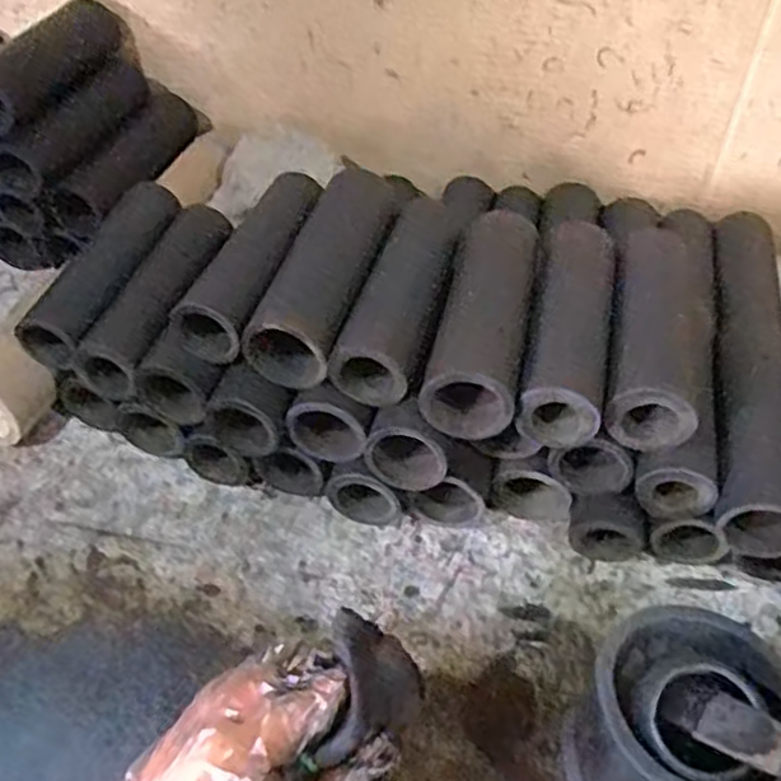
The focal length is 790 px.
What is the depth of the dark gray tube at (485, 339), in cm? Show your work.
Edge pixels: (518, 213), (457, 437)
Actual span ≈ 16.0 cm
Apparent span = √((518 - 457)² + (437 - 213)²) = 232 px
Depth = focal length · actual span / apparent span = 790 · 16.0 / 232 = 54.5 cm
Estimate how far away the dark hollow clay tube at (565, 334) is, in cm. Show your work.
Edge pixels: (589, 222), (553, 448)
Actual span ≈ 15.6 cm
Apparent span = √((589 - 553)² + (448 - 222)²) = 229 px
Depth = focal length · actual span / apparent span = 790 · 15.6 / 229 = 53.8 cm
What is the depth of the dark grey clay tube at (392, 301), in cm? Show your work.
Edge pixels: (444, 203), (357, 401)
Actual span ≈ 15.0 cm
Apparent span = √((444 - 357)² + (401 - 203)²) = 216 px
Depth = focal length · actual span / apparent span = 790 · 15.0 / 216 = 54.9 cm
